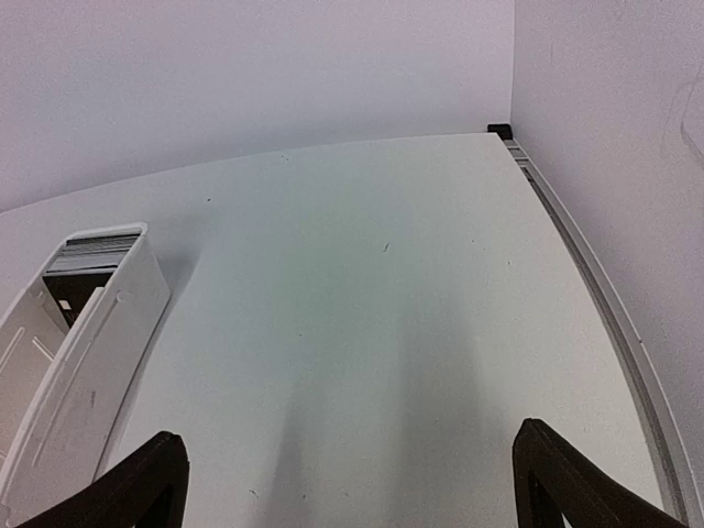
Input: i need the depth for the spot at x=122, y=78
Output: 40.0 centimeters
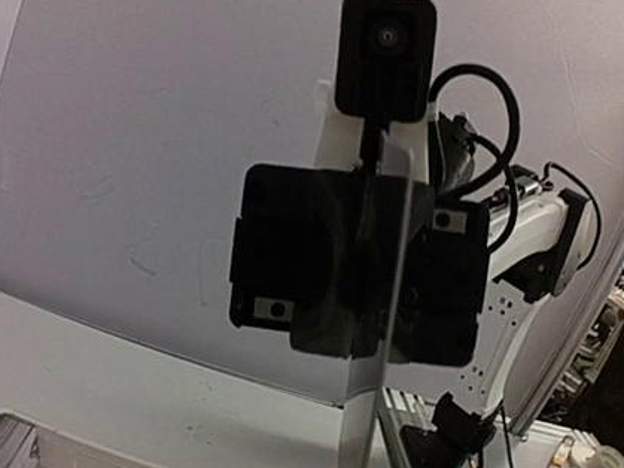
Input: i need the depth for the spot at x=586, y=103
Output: 73.4 centimeters
